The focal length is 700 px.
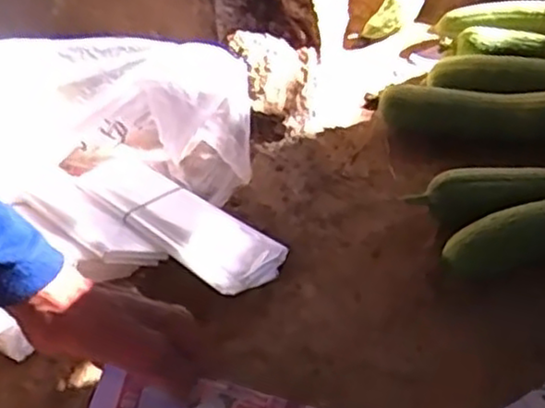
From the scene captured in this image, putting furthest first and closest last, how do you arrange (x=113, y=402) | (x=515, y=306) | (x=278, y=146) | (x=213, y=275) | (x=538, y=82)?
(x=278, y=146) → (x=538, y=82) → (x=213, y=275) → (x=515, y=306) → (x=113, y=402)

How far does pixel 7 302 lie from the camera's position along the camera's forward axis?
17.36 inches

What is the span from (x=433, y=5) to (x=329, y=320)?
508 mm

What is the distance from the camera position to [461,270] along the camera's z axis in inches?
22.50

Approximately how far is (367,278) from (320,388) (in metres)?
0.110

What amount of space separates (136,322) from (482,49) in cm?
50.9

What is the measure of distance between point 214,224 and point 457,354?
26.1 cm

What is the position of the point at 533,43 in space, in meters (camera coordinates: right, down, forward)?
(0.281, -0.173, 0.738)

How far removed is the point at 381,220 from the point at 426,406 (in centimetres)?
19.8

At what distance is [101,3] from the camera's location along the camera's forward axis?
81.3 cm

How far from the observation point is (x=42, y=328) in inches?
17.45

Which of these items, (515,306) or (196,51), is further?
(196,51)

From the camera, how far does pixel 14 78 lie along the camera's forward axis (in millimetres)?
710

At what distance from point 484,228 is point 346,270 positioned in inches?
5.01

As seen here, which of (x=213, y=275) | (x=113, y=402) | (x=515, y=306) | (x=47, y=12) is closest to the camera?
(x=113, y=402)

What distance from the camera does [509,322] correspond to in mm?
538

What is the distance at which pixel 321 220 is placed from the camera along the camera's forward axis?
669 mm

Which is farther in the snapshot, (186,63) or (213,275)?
(186,63)

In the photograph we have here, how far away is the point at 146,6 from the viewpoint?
2.616 feet

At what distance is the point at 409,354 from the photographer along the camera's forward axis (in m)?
0.548

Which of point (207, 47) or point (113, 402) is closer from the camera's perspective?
point (113, 402)

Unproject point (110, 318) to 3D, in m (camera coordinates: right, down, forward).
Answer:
(-0.098, 0.070, 0.435)

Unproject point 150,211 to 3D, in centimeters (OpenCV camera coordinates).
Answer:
(-11.5, 0.8, 68.1)
